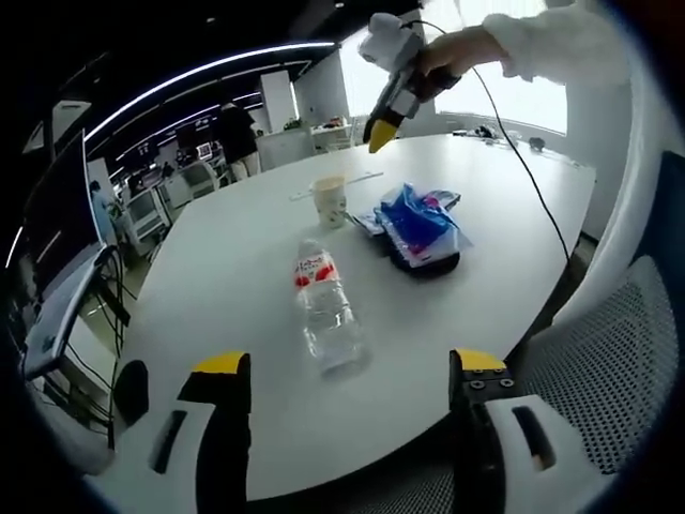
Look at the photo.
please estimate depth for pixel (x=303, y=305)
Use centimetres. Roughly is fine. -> 21 centimetres
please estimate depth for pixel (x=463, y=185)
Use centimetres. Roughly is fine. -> 52 centimetres
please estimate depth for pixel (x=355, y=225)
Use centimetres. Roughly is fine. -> 42 centimetres
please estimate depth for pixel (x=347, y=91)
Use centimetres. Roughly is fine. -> 375 centimetres
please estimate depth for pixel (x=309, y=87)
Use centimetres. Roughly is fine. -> 472 centimetres
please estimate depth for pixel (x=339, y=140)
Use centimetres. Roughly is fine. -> 316 centimetres
